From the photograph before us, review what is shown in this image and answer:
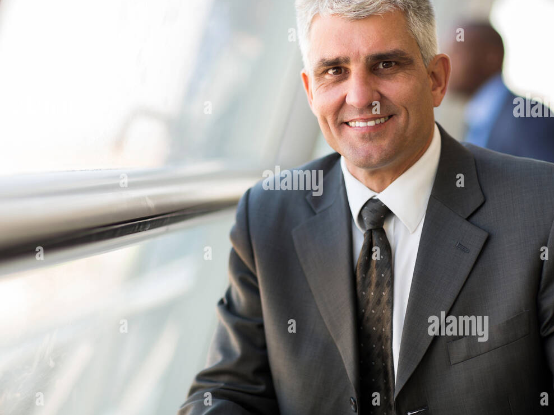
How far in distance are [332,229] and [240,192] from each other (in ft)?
2.35

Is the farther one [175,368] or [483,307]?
[175,368]

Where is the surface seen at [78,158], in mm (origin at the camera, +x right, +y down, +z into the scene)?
(-489, -120, 1582)

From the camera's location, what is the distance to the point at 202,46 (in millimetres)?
2206

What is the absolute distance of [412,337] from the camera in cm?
134

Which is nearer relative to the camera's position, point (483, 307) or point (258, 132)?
point (483, 307)

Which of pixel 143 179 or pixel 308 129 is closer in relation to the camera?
pixel 143 179

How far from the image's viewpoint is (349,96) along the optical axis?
1.42 metres

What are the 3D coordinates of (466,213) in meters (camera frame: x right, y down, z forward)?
(0.43, 0.01, 1.42)

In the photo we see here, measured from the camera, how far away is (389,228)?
58.5 inches

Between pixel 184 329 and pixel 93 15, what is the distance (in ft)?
4.10

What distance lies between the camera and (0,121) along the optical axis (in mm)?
1353

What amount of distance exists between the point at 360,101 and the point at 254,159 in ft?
4.42

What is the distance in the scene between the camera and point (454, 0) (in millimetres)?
4609

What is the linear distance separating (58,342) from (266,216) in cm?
66

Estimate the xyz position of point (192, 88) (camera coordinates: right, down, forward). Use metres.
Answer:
(-0.29, -0.41, 2.20)

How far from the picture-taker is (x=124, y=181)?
1.48 meters

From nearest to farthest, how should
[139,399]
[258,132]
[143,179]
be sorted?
1. [143,179]
2. [139,399]
3. [258,132]

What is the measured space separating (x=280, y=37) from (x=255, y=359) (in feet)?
5.19

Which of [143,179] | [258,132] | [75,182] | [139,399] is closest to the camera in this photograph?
[75,182]

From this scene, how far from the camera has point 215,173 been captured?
2.14 metres

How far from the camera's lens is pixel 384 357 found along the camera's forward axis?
1.40 metres

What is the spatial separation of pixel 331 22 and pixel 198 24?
87 centimetres
